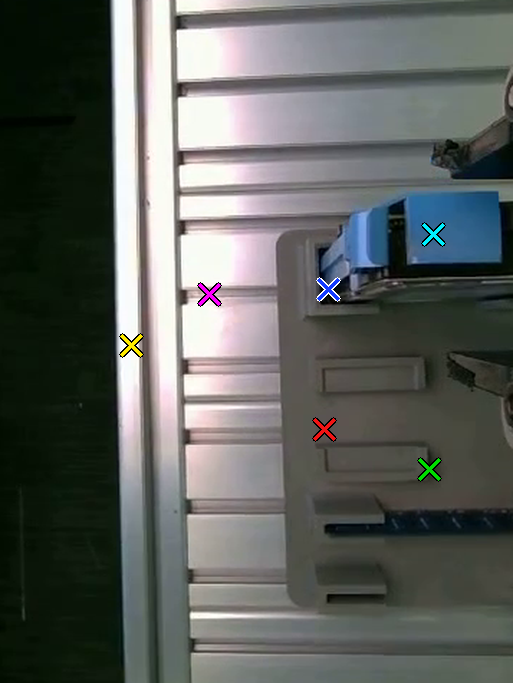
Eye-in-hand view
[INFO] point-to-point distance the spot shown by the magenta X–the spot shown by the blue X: 3 inches.
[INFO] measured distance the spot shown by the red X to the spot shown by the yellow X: 5 inches.
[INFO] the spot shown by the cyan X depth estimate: 6 inches.
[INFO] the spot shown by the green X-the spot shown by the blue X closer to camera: The spot shown by the blue X.
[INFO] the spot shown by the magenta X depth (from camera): 13 inches.
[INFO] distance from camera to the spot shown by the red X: 12 inches.
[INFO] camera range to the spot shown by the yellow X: 13 inches.
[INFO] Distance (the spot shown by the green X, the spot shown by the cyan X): 7 inches.
